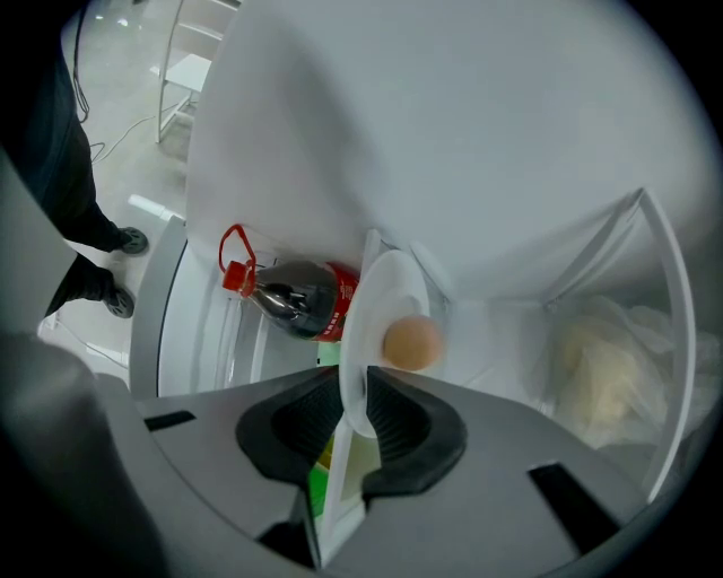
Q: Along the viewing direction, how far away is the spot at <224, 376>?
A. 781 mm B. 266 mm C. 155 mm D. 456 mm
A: B
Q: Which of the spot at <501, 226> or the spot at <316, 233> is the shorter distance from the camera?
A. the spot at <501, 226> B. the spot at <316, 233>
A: A
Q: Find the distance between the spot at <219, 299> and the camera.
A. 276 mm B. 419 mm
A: A
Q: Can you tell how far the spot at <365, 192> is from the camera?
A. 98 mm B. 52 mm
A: A
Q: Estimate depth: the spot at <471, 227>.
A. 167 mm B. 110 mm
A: B
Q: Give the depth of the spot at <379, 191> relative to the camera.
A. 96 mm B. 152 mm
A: A
